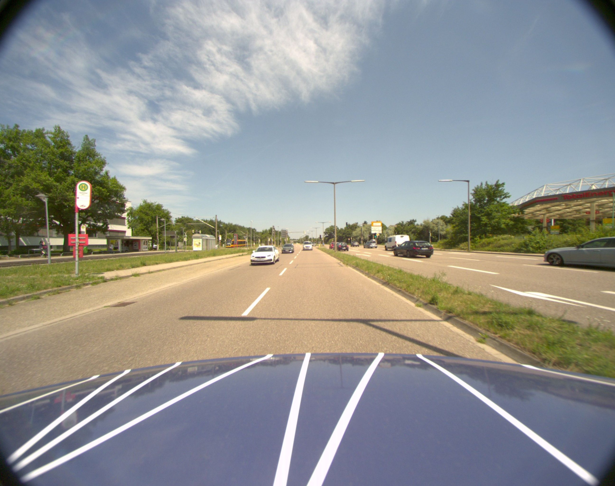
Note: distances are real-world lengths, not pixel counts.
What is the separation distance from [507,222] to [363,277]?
95.2 feet

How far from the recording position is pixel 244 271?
45.3 feet

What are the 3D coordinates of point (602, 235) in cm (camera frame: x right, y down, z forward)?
(2163, -73, 1589)

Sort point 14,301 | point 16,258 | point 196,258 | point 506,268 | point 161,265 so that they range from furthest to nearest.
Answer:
point 16,258
point 196,258
point 161,265
point 506,268
point 14,301

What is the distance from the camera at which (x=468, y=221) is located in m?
30.4

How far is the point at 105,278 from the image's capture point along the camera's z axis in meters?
9.96

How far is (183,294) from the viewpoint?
7731mm

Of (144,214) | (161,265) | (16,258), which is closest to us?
(161,265)

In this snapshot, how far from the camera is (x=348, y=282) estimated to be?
889 centimetres

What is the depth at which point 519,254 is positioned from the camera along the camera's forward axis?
20.5 metres

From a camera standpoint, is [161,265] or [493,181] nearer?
[161,265]

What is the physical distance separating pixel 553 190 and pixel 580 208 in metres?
6.43

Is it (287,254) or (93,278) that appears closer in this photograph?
(93,278)

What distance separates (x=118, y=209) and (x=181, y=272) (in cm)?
2839

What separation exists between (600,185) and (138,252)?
61.4 m

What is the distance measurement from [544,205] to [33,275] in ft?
136

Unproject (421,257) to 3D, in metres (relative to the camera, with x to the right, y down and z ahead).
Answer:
(8.42, 0.89, 16.12)

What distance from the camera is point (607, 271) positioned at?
9.53m

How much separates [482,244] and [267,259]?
27.0 meters

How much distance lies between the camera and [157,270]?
13031 mm

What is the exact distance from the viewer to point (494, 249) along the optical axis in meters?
24.3

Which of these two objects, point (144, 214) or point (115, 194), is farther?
point (144, 214)

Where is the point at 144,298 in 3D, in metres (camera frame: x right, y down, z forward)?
(-5.52, 1.80, 7.26)
